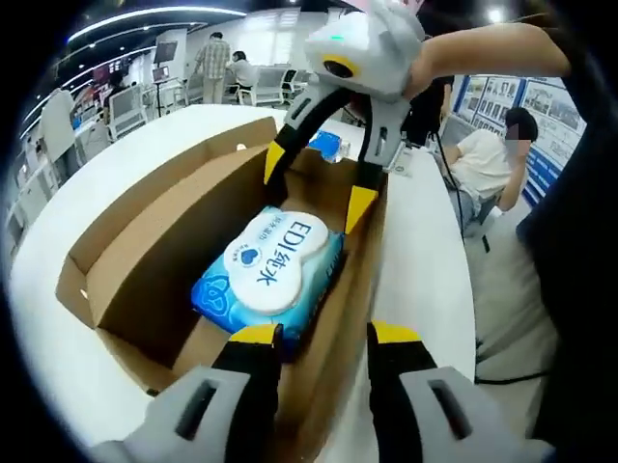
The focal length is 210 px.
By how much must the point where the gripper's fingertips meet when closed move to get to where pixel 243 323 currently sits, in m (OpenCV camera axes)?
(-0.054, 0.015, 0.009)

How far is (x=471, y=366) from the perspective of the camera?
16.5 centimetres

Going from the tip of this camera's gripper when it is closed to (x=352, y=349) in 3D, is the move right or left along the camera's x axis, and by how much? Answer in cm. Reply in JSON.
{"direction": "right", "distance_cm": 2.2}

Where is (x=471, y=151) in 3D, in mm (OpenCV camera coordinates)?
(892, -493, 884)

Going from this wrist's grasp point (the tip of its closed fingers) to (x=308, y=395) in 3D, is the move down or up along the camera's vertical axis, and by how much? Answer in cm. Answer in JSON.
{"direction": "down", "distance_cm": 9.1}

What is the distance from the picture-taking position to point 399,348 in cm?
7.7

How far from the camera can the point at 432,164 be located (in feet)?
1.863

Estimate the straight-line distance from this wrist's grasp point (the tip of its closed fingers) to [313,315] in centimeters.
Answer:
6.2

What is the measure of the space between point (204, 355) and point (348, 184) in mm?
258

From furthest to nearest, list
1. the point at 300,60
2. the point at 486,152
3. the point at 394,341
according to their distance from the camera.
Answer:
the point at 300,60 → the point at 486,152 → the point at 394,341

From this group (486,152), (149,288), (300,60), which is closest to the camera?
(149,288)

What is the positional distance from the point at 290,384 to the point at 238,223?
176 millimetres

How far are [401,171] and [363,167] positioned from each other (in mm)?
341

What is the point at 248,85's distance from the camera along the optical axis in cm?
208.9

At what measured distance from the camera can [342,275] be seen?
23.2 cm

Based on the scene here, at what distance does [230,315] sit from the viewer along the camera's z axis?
135mm

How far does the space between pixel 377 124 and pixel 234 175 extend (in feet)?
0.470

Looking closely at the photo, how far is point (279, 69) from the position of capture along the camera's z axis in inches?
81.61

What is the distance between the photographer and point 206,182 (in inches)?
7.26

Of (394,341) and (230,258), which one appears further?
(230,258)

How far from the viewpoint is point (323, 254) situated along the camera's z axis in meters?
0.182

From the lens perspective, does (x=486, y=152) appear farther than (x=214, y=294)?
Yes

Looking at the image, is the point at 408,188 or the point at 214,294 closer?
the point at 214,294

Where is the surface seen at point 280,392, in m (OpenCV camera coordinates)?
(-0.035, 0.136, 0.136)

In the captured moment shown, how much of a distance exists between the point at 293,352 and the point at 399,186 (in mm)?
376

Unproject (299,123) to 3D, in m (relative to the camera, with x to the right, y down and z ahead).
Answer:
(-0.020, -0.107, 0.174)

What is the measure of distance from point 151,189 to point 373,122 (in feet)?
0.954
